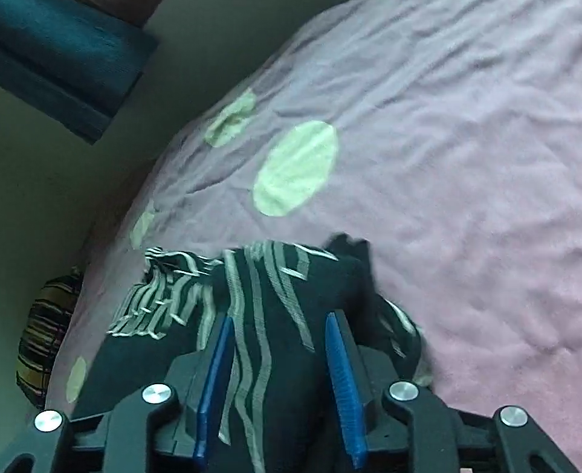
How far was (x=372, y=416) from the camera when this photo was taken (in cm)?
7.4

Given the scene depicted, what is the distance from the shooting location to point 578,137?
0.159 metres

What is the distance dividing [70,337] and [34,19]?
0.716 metres

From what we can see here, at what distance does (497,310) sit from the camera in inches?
6.33

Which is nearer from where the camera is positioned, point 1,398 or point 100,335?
point 100,335

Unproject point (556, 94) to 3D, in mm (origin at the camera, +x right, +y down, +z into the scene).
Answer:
(168, -88, 178)

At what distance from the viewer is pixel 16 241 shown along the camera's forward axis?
1.108m

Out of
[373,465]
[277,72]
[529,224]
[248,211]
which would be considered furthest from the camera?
[277,72]

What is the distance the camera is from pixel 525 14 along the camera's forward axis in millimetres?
208

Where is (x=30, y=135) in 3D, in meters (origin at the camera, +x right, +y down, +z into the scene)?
(-0.891, -0.344, 1.016)

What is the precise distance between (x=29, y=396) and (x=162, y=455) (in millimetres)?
1074

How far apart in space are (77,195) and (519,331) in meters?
1.505

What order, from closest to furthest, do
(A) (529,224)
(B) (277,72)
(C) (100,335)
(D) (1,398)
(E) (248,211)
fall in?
(A) (529,224)
(E) (248,211)
(B) (277,72)
(C) (100,335)
(D) (1,398)

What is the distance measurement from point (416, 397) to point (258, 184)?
324mm

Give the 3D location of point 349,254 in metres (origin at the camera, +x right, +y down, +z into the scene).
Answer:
(0.039, 0.012, 0.250)

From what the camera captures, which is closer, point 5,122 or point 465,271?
point 465,271

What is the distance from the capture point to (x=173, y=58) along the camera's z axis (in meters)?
0.722

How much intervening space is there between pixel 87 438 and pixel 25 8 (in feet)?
2.741

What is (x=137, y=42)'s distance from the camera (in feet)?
2.151

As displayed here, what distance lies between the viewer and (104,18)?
61.0 cm

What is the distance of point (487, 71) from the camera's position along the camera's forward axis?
0.225 meters

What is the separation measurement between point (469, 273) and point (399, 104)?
16.0cm
